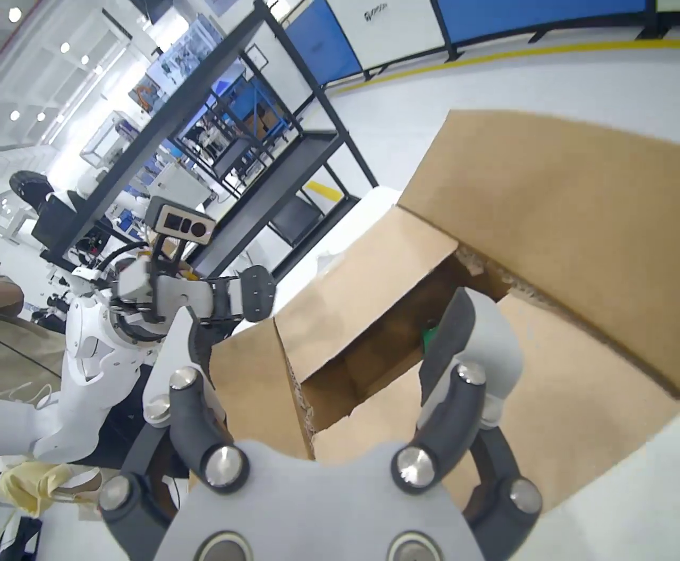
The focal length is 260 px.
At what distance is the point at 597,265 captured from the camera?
0.154 m

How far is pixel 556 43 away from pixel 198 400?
8.944 feet

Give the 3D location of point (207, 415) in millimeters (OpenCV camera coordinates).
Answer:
(-35, 38, 68)

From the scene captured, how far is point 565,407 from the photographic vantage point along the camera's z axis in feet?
0.501

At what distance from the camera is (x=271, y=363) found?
12.43 inches

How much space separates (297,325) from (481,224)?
0.759 feet

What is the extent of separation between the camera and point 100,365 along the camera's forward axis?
31.9 cm

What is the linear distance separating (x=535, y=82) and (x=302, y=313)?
7.205ft

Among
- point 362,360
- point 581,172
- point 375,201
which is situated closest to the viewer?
point 581,172

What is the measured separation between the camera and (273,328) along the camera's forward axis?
1.159 feet

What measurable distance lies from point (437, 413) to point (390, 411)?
0.514ft

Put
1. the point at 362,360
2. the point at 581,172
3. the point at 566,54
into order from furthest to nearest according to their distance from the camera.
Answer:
the point at 566,54 > the point at 362,360 > the point at 581,172

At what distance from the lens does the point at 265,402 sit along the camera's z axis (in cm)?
28.2

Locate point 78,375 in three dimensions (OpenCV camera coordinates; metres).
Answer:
(-0.346, 0.135, 0.323)

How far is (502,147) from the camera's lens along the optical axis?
0.225m

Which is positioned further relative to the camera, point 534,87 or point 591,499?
point 534,87

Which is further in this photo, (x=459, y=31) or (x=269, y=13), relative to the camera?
(x=459, y=31)

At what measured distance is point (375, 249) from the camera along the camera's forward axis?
31.7 cm

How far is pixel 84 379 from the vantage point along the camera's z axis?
32.4 centimetres

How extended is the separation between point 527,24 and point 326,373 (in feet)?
8.760

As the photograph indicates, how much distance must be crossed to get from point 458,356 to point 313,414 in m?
0.242

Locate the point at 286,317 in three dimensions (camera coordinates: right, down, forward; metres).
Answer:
(-0.067, 0.058, 0.348)

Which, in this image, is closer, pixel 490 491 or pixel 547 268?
pixel 490 491
